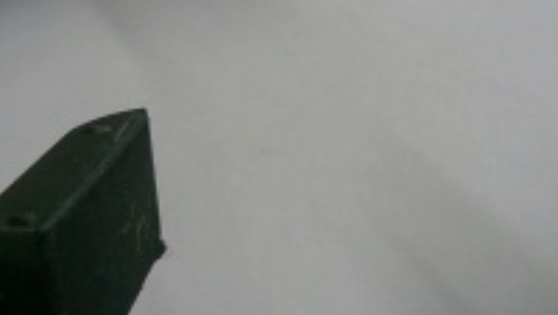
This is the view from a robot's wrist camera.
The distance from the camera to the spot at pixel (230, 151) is 9 in.
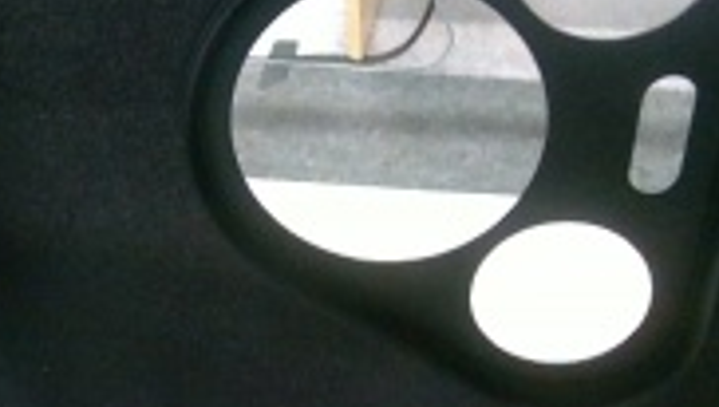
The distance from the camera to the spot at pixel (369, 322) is 3 in.
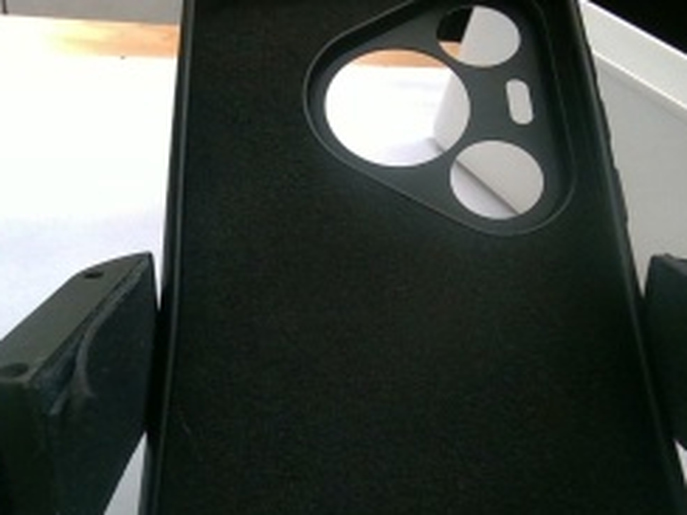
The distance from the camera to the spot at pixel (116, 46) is 16 in.
